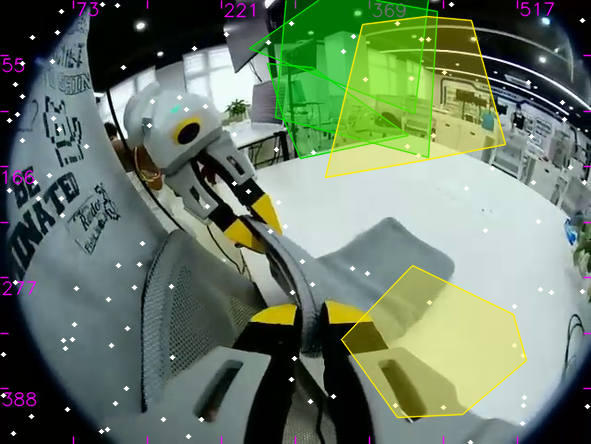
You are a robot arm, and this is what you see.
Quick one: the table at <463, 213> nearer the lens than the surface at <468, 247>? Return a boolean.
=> false
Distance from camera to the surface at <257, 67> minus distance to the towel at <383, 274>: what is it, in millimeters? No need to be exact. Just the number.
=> 3317
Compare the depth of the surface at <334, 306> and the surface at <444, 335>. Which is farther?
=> surface at <444, 335>
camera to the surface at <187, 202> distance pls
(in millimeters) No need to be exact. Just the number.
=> 169
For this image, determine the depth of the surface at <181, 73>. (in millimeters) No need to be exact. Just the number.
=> 2887
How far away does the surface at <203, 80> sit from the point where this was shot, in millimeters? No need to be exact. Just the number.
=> 3202
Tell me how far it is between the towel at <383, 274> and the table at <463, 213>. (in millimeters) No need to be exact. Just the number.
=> 335
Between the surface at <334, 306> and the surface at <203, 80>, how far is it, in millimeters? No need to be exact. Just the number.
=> 4957
